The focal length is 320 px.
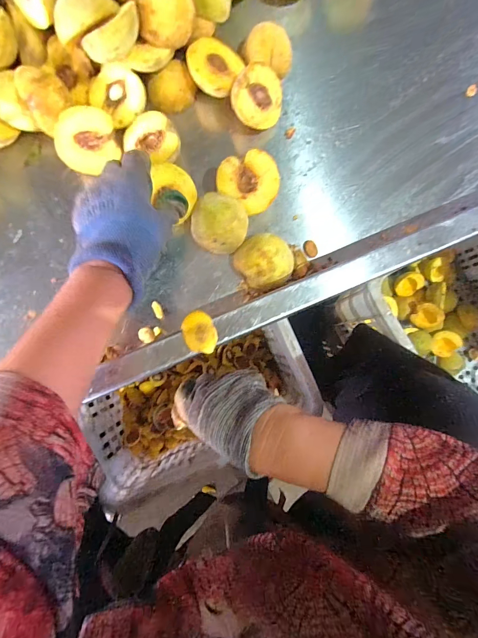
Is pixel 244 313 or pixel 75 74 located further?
pixel 75 74

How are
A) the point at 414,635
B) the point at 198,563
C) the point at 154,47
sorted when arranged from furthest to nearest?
the point at 154,47 → the point at 198,563 → the point at 414,635

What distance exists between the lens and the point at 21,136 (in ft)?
1.165

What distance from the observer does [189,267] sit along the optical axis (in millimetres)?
353

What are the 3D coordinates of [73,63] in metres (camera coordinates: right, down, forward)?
(-0.174, -0.269, 0.336)

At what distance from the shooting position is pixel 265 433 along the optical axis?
269 mm

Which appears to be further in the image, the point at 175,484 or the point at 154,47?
the point at 175,484

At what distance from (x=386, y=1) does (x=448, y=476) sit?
525mm

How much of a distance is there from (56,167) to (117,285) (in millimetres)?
208

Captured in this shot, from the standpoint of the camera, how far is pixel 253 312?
0.980ft

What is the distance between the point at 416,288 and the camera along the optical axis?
0.719m

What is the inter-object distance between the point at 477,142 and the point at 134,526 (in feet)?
2.064

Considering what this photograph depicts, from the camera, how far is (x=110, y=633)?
211 mm

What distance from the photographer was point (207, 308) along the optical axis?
1.145ft

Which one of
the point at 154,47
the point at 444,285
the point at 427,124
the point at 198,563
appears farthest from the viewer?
the point at 444,285

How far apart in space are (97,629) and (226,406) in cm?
17.2

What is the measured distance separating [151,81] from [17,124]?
0.150m

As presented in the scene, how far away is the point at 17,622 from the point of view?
149mm

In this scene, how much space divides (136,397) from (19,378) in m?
0.430

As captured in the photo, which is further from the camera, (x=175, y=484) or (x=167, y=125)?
(x=175, y=484)

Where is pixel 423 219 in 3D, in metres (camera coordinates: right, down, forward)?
(0.209, -0.113, 0.362)

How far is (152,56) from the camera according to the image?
32.4 cm

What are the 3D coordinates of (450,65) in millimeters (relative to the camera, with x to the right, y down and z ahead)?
(250, -299, 377)
